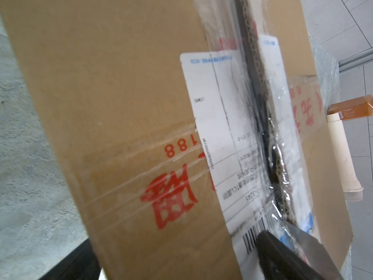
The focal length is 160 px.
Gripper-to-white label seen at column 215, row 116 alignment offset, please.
0.020 m right / 0.065 m up

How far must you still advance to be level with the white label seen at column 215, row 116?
0.021 m

